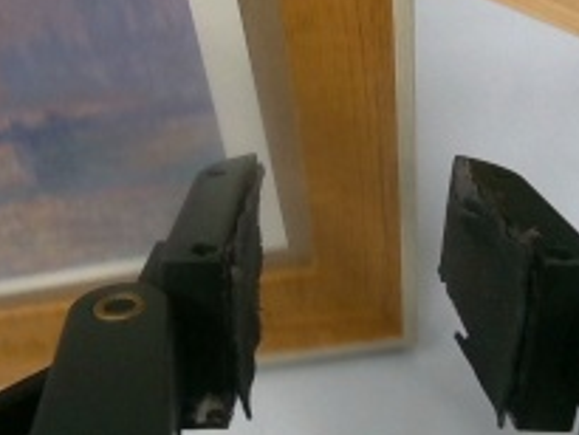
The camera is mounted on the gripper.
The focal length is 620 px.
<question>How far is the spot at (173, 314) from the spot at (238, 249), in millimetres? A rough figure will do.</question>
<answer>14 mm</answer>
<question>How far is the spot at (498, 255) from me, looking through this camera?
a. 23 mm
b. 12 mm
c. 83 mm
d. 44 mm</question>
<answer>c.</answer>
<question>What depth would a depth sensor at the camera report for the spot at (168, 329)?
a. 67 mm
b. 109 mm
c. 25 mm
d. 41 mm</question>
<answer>a.</answer>
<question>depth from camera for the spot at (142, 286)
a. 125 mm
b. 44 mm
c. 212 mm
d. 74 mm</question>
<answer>d.</answer>
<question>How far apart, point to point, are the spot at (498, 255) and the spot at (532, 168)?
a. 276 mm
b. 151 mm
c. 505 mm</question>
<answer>b.</answer>
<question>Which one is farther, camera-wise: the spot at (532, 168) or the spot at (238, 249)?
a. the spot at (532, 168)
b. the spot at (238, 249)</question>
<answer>a.</answer>
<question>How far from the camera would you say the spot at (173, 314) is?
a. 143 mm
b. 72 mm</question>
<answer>b.</answer>
